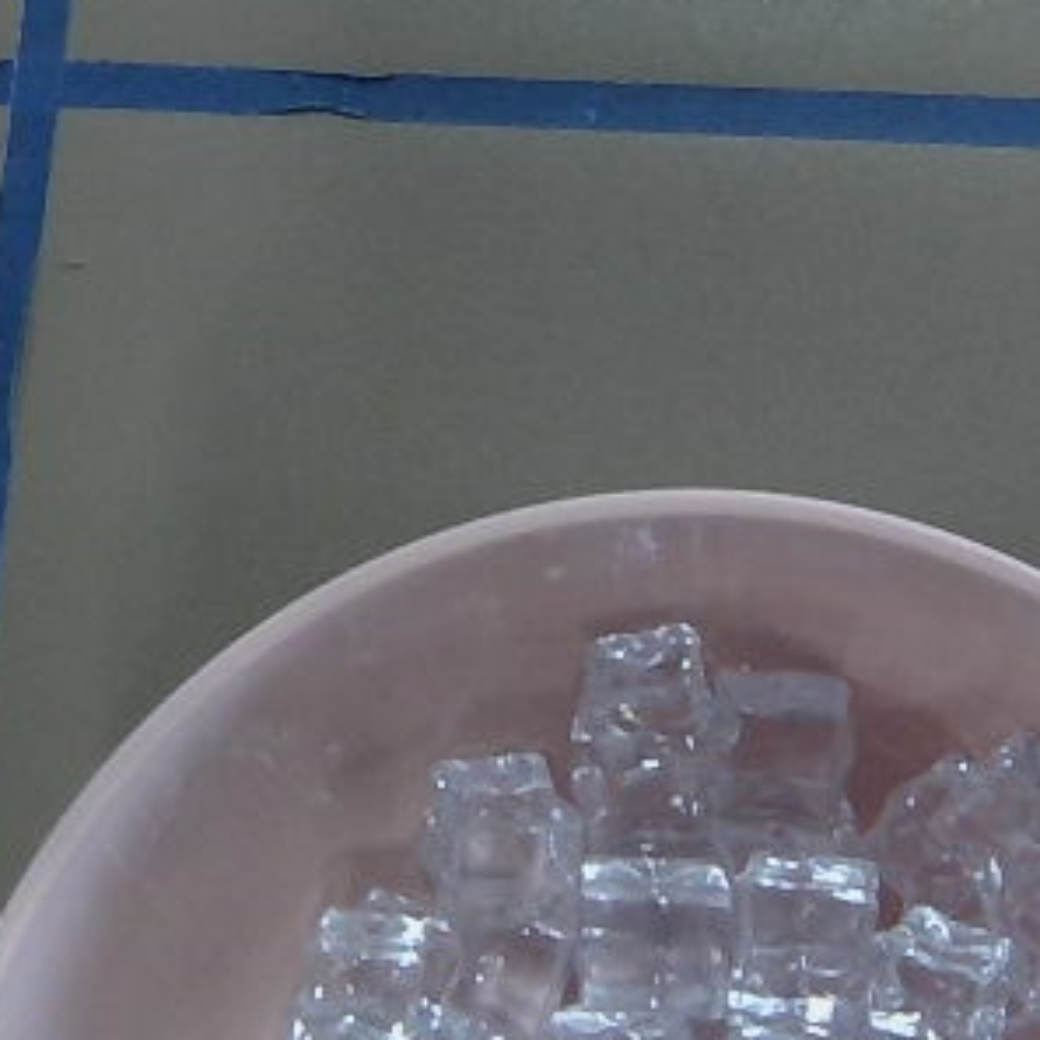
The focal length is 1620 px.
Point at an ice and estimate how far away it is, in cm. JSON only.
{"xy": [660, 915], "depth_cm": 26.0}
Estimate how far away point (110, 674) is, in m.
0.317
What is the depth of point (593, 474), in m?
0.318
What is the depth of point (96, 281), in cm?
32.8
